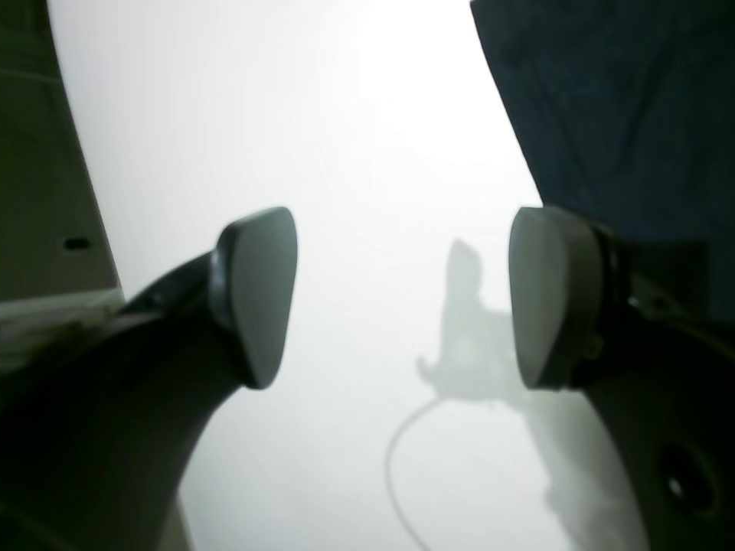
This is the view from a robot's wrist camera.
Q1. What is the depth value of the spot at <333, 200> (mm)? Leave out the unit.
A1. 309

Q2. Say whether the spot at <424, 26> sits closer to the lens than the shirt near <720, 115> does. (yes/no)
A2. No

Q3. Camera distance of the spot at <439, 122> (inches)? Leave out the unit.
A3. 9.7

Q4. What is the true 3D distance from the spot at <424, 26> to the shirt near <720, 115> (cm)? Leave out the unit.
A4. 16.7

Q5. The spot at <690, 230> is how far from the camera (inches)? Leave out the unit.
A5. 6.4

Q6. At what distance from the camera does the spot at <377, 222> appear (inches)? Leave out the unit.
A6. 11.1

